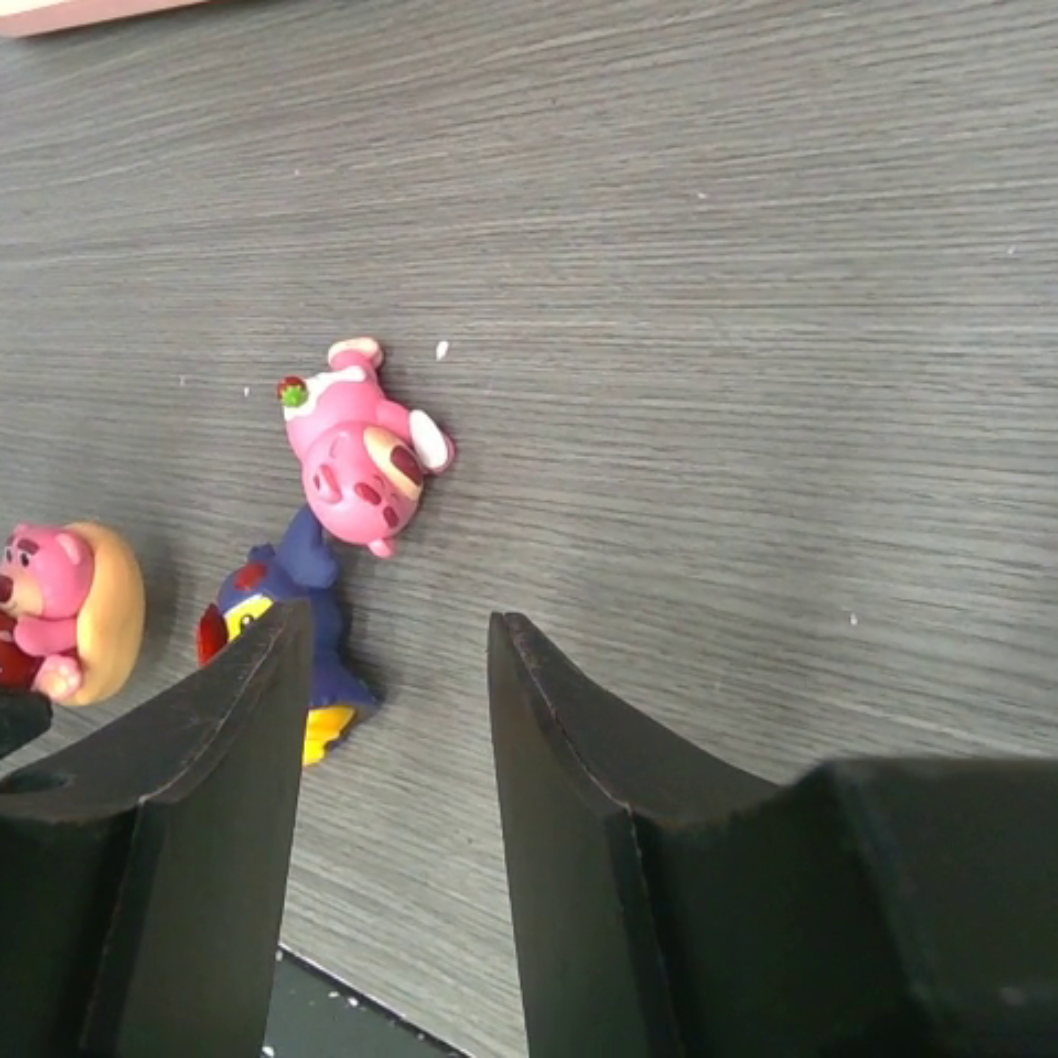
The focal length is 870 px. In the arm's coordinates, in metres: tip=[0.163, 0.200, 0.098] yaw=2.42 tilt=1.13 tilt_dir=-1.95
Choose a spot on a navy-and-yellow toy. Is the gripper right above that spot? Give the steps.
Navy-and-yellow toy: pixel (303, 567)
Spot straight below the gripper: (599, 641)
Gap right in the picture: about -0.079 m
Gap up in the picture: about 0.020 m
Picture right, in the arm's axes = (cos(yaw), sin(yaw)) = (cos(2.42), sin(2.42)) = (-0.751, 0.661)
Picture up, in the arm's axes = (-sin(yaw), cos(yaw)) = (-0.661, -0.751)
Move = gap right * picture right + gap up * picture up = -0.079 * (-0.751, 0.661) + 0.020 * (-0.661, -0.751) = (0.046, -0.067) m
New position = tip + move = (0.163, 0.200) + (0.046, -0.067) = (0.209, 0.133) m
Length of the move = sqrt(0.046^2 + (-0.067)^2) = 0.081 m
Lined up (within 0.02 m)? 0.081 >= 0.02, so no
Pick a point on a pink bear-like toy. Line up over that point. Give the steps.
Pink bear-like toy: pixel (42, 578)
Spot straight below the gripper: (599, 641)
Gap right in the picture: about -0.165 m
Gap up in the picture: about 0.019 m
Picture right, in the arm's axes = (cos(yaw), sin(yaw)) = (cos(2.42), sin(2.42)) = (-0.751, 0.661)
Picture up, in the arm's axes = (-sin(yaw), cos(yaw)) = (-0.661, -0.751)
Move = gap right * picture right + gap up * picture up = -0.165 * (-0.751, 0.661) + 0.019 * (-0.661, -0.751) = (0.111, -0.123) m
New position = tip + move = (0.163, 0.200) + (0.111, -0.123) = (0.274, 0.077) m
Length of the move = sqrt(0.111^2 + (-0.123)^2) = 0.166 m
Lined up already (within 0.02 m)? 0.166 >= 0.02, so no
